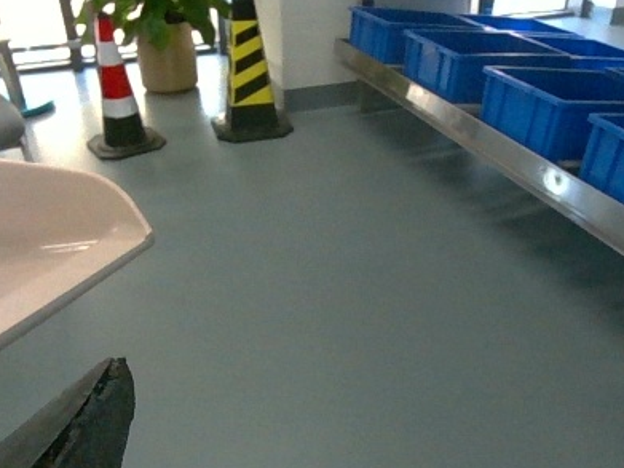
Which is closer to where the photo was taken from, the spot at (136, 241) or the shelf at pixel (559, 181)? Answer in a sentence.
Measured from the camera, the closer of the spot at (136, 241) and the shelf at pixel (559, 181) is the spot at (136, 241).
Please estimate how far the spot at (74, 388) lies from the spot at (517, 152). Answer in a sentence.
From the spot at (74, 388) to the spot at (517, 152) it is 175.6 centimetres.
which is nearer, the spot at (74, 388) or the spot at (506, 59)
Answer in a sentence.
Depth-wise, of the spot at (74, 388) and the spot at (506, 59), the nearer is the spot at (74, 388).
